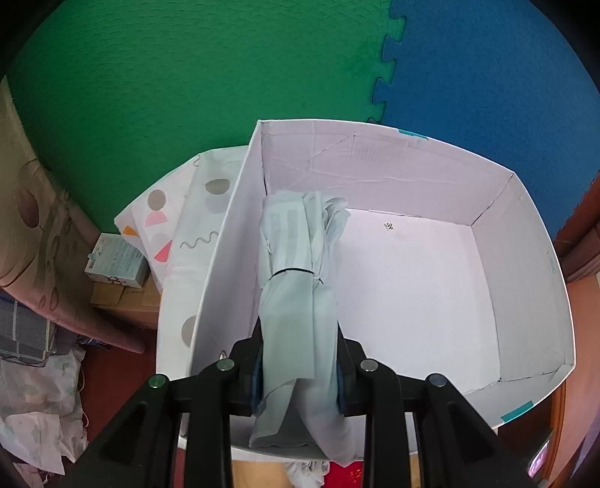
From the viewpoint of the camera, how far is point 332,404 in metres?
0.08

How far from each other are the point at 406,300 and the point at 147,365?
0.76m

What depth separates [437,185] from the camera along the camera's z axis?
21.9cm

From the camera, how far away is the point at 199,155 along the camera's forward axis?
306 millimetres

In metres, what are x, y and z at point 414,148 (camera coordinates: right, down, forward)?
(0.117, -0.108, 0.187)

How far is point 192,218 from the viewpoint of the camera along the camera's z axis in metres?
0.25

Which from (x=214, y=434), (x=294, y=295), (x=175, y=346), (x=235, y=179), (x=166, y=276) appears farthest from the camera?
(x=235, y=179)

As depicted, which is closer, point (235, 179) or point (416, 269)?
point (416, 269)

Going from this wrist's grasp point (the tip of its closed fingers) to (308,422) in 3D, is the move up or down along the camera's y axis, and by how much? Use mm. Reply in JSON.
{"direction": "down", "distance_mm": 31}

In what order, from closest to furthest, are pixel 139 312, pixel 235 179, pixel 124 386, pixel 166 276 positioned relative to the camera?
pixel 166 276
pixel 235 179
pixel 139 312
pixel 124 386

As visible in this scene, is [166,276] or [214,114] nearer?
[166,276]

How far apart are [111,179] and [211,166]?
0.28 m

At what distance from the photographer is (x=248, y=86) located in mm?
258

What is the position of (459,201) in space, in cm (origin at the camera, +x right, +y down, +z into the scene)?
(20.5, -7.2, 23.0)

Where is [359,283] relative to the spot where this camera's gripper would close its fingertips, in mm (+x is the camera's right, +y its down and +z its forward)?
(63, -10, 93)

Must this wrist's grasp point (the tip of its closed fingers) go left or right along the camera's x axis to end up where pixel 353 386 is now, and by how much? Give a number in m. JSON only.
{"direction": "right", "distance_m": 0.021}

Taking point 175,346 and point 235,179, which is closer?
point 175,346

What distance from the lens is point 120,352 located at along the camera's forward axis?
1.910ft

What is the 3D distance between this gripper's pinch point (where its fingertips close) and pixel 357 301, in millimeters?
102

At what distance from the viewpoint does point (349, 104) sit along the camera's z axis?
0.29 m

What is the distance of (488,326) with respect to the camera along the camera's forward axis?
0.19 m

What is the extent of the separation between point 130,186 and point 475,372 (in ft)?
2.13

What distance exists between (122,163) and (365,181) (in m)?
0.44

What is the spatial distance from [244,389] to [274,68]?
35.3 centimetres

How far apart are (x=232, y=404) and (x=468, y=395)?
24.2 centimetres

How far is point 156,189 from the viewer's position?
0.30m

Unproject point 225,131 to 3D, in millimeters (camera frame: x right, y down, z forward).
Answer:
(-116, -206, 320)
